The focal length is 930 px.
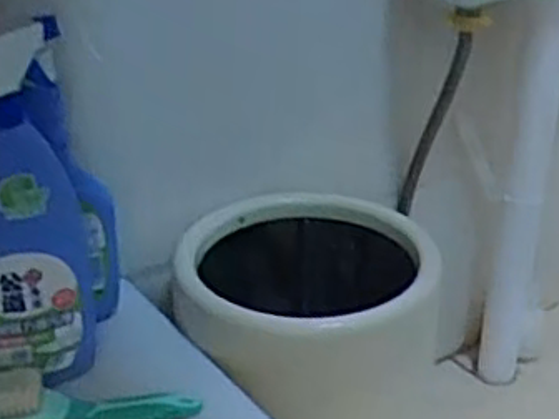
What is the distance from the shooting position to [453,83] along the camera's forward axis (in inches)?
38.64

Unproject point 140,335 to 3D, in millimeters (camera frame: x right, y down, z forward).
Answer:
(-114, 104, 778)

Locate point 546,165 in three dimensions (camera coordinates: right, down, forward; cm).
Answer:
(35.4, -5.9, 121.2)

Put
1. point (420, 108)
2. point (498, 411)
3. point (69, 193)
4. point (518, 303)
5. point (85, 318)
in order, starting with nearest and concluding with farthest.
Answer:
point (69, 193), point (85, 318), point (420, 108), point (498, 411), point (518, 303)

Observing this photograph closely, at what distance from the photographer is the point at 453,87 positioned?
0.986 meters

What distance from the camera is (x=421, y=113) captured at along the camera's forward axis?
1008 millimetres

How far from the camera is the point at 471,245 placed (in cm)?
117.7

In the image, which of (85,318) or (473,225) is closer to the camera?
(85,318)

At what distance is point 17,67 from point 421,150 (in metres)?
0.537

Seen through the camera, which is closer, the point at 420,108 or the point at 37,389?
the point at 37,389

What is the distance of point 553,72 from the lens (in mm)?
1063

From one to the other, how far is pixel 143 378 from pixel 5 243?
153mm

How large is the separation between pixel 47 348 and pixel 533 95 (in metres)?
0.635

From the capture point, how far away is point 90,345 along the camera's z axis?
2.450 feet

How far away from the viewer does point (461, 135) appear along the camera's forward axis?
41.34 inches

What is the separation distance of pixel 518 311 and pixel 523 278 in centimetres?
5.1

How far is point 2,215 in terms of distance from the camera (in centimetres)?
65.8

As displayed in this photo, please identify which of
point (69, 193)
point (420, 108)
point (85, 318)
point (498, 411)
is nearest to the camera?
point (69, 193)

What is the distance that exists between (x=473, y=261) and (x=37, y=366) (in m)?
0.652

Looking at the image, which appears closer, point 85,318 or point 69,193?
point 69,193

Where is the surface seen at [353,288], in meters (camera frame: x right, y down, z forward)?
(0.072, 0.077, 0.897)

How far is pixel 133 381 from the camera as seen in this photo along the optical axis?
732 mm

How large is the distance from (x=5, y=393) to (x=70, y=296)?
0.081 m
